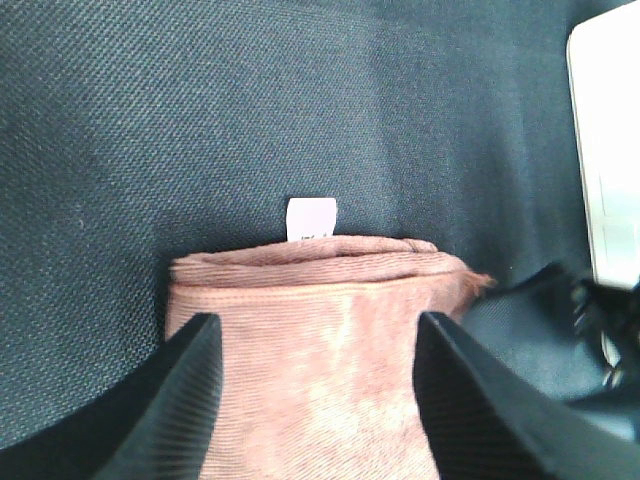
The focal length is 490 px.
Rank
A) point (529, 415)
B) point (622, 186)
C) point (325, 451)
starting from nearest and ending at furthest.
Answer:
point (529, 415) < point (325, 451) < point (622, 186)

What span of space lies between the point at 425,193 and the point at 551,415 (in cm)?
22.6

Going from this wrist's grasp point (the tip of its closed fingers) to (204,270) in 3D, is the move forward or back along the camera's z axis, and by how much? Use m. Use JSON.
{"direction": "forward", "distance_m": 0.076}

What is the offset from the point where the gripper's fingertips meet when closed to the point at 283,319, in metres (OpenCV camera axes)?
(-0.015, 0.013, 0.097)

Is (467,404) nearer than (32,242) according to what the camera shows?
Yes

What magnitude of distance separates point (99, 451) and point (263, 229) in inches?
6.16

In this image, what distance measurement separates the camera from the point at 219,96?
0.210 metres

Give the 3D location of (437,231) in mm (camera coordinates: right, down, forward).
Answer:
(72, 8, 300)

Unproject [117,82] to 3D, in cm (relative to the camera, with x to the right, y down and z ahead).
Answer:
(-7.4, -5.0, 18.3)

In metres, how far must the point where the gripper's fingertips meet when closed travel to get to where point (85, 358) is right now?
0.095

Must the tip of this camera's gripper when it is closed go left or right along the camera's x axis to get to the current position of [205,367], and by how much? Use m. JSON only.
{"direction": "left", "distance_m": 0.023}

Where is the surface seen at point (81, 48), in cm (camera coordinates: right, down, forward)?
(-8.4, -6.0, 17.6)

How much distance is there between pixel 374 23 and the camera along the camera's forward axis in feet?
0.908

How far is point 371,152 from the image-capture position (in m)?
0.267

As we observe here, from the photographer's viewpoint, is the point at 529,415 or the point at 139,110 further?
the point at 139,110

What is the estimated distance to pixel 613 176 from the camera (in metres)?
0.415

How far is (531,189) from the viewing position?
377 mm

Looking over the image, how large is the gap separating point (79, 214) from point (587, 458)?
0.533ft

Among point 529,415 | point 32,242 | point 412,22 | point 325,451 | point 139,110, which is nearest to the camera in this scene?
point 529,415

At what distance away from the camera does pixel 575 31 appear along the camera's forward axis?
42.9 cm

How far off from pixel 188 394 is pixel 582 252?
0.418 metres

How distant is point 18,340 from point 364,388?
0.510 feet

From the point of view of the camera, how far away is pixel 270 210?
0.728ft

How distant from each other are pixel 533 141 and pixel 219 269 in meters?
0.289

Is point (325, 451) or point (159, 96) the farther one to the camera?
point (325, 451)

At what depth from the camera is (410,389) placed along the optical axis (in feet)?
0.887

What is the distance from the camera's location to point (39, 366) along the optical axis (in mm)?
162
